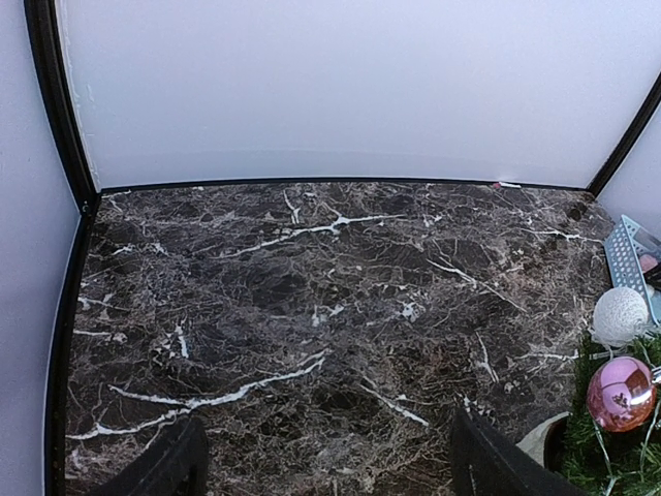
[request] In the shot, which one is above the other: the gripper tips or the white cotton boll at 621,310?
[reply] the white cotton boll at 621,310
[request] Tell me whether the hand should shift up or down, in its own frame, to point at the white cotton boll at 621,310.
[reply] down
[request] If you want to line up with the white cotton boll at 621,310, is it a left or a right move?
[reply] right
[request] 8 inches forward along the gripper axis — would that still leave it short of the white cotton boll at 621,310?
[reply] no
